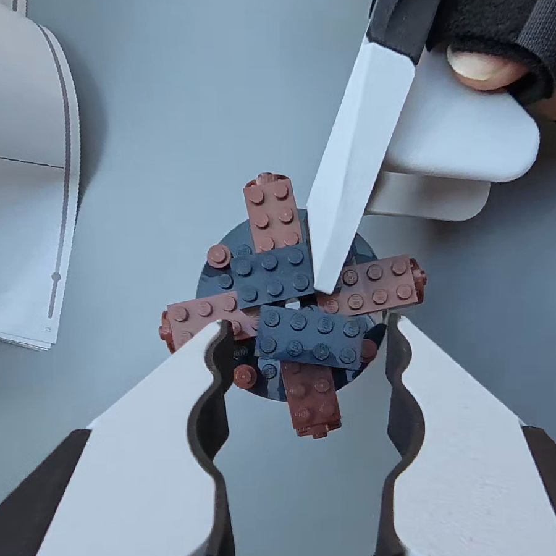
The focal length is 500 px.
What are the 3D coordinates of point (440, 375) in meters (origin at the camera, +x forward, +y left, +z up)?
(0.103, -0.035, -0.022)

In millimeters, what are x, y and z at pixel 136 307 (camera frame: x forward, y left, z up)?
(276, 75, -20)

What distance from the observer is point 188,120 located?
0.278m

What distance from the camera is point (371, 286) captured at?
16.2 centimetres

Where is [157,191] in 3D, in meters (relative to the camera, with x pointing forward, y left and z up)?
(0.279, 0.061, 0.040)

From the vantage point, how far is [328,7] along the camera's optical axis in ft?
0.872

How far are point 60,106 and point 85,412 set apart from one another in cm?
15.7

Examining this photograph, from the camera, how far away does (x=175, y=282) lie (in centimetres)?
27.1

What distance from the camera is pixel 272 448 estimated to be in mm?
248

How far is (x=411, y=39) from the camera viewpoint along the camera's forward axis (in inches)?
5.50

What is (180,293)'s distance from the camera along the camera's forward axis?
10.63 inches

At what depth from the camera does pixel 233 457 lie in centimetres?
25.3

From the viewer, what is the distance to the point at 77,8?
0.301 meters
